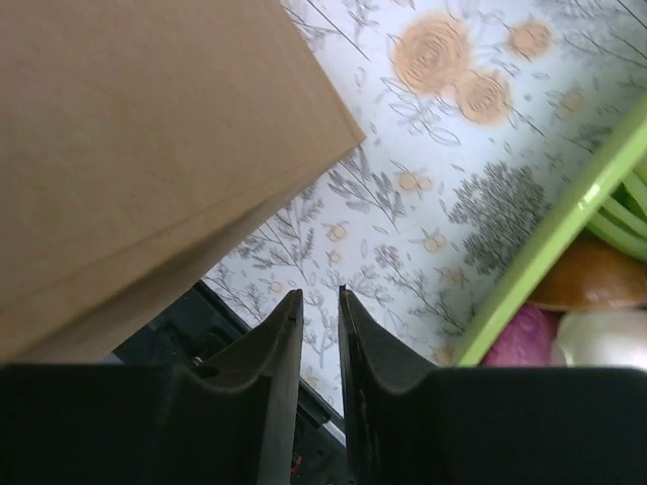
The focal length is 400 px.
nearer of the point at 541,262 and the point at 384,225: point at 541,262
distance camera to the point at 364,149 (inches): 10.5
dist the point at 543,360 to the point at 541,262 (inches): 2.6
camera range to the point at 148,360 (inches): 14.3
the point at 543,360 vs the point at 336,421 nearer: point at 543,360
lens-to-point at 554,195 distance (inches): 10.0
